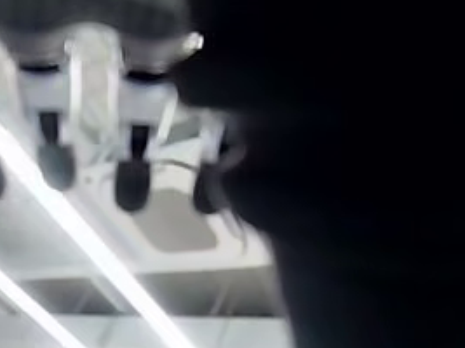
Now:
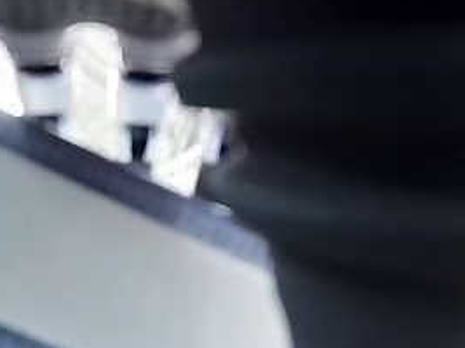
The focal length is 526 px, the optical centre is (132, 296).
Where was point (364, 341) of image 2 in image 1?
on the gripper
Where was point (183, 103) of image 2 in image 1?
on the gripper
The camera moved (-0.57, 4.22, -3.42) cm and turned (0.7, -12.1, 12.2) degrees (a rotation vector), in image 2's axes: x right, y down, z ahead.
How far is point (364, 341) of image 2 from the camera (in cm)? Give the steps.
Match in image 1: it moves with the camera, so can't triangulate
Estimated depth ~ 5.2 cm
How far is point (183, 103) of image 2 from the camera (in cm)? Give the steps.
Match in image 1: it moves with the camera, so can't triangulate
Estimated depth ~ 5.8 cm
